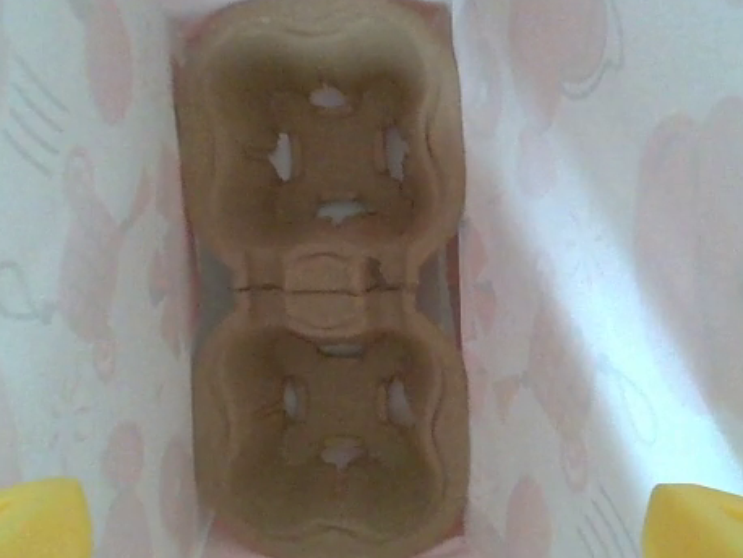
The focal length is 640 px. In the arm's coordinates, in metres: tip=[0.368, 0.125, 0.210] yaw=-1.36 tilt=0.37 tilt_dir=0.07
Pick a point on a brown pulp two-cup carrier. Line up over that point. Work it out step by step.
Brown pulp two-cup carrier: at (323, 278)
Spot straight below the gripper: (346, 335)
Offset right in the image ≈ -0.009 m
Offset up in the image ≈ 0.021 m
Image right, in the arm's axes = (cos(yaw), sin(yaw)) = (cos(-1.36), sin(-1.36)) = (0.209, -0.978)
Image up, in the arm's axes = (-sin(yaw), cos(yaw)) = (0.978, 0.209)
Move = offset right × image right + offset up × image up = -0.009 × (0.209, -0.978) + 0.021 × (0.978, 0.209) = (0.019, 0.013) m
New position = tip + move = (0.368, 0.125) + (0.019, 0.013) = (0.387, 0.138) m
Distance to move = √(0.019² + 0.013²) = 0.023 m
Lined up to begin with (within 0.02 m)? 0.023 ≥ 0.02, so no
